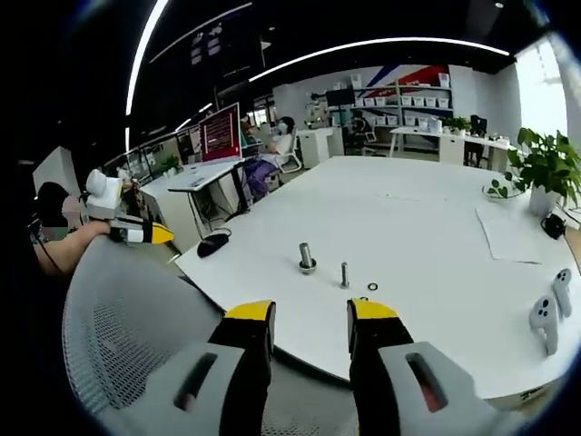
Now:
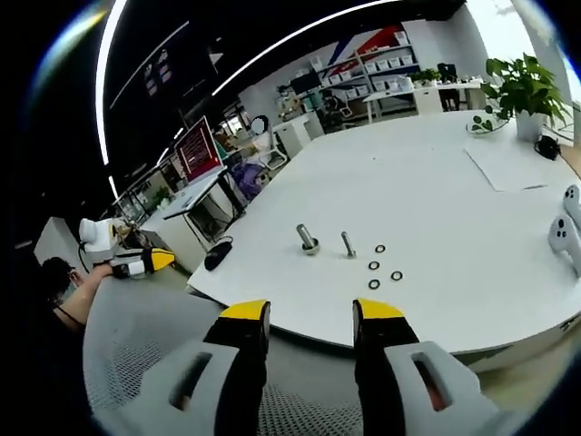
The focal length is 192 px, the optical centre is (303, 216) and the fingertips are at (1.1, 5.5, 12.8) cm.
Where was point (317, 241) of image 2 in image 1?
[315, 262]
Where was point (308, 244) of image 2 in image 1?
[305, 263]
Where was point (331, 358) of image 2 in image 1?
[316, 382]
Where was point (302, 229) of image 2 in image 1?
[305, 248]
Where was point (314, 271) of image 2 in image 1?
[307, 290]
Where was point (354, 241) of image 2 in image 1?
[350, 272]
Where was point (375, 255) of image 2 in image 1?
[367, 291]
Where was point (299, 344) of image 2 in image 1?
[284, 363]
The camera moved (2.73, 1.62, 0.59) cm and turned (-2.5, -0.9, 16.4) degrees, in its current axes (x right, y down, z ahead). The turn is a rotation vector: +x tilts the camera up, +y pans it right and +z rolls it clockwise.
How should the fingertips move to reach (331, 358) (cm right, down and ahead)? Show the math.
Match in image 1: (316, 382)
Lens distortion: too large to triangulate
Depth ~ 21.4 cm
Right of the camera ~ 4.0 cm
Down from the camera ~ 20.0 cm
Offset = (right, down, depth) - fingertips = (4.0, 20.0, 21.4) - (1.1, 5.5, 12.8) = (2.9, 14.5, 8.6) cm
Between the fingers? no
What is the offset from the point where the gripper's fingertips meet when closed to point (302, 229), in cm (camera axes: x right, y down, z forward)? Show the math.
Match in image 1: (305, 248)
Lens distortion: small
Corrected for the turn = (305, 248) rotated by (2.5, 0.9, -16.4) degrees = (316, 237)
Shift in x = 316 - 302 = 14 px
Pixels from centre = 316 - 303 = 13 px
Depth = (focal length * move right - pixels from centre * move ahead) / shift = (192 * 2.73 - 13 * 0.59) / 14 = (524.16 - 7.67) / 14 = 516.49 / 14 = 36.9 cm
Right of the camera = (x - centre x) * depth / focal length = (302 - 303) * 36.9 / 192 = -0.2 cm
Down from the camera = (y - centre y) * depth / focal length = (229 - 216) * 36.9 / 192 = 2.5 cm
Offset = (right, down, depth) - fingertips = (-0.2, 2.5, 36.9) - (1.1, 5.5, 12.8) = (-1.3, -3.0, 24.1) cm
Between the fingers? no
